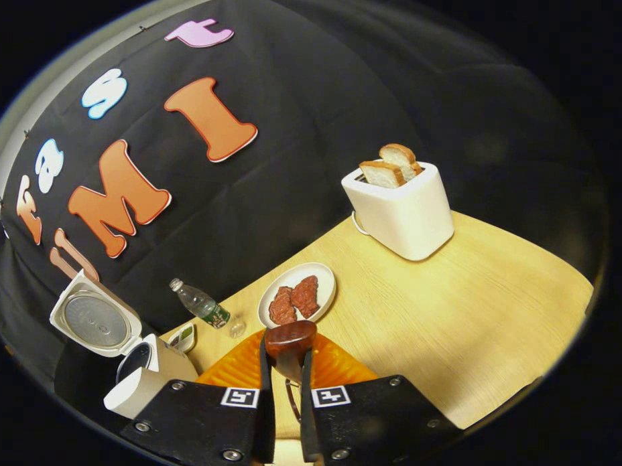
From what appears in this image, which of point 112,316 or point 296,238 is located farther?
point 296,238

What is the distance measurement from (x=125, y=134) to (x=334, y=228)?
0.74 m

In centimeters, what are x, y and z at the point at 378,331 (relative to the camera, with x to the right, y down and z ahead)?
(10.7, 16.6, 28.2)

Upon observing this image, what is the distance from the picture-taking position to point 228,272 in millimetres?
660

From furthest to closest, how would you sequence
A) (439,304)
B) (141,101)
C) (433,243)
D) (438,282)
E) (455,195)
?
1. (455,195)
2. (141,101)
3. (433,243)
4. (438,282)
5. (439,304)

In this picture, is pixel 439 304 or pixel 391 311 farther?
pixel 391 311

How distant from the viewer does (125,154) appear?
409mm

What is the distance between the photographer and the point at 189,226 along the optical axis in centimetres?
56.6

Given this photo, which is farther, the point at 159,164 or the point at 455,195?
the point at 455,195

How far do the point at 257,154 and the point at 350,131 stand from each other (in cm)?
30.2

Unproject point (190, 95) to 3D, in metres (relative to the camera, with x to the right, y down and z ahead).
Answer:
(-0.325, -0.456, 0.418)

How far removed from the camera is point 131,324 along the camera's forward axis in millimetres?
336

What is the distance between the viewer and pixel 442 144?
0.55m

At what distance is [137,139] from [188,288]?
51.2cm

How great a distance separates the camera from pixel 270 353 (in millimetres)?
104

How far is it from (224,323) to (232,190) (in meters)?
0.41

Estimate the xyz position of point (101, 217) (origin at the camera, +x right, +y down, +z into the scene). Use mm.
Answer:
(-665, -63, 437)

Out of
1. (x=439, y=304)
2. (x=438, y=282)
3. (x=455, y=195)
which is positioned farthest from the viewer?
(x=455, y=195)

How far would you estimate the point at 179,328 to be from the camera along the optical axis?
62.3cm

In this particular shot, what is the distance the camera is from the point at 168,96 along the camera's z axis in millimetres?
393

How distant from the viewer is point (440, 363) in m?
0.18

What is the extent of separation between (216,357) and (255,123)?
71.3 cm

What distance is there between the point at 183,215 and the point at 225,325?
1.230ft
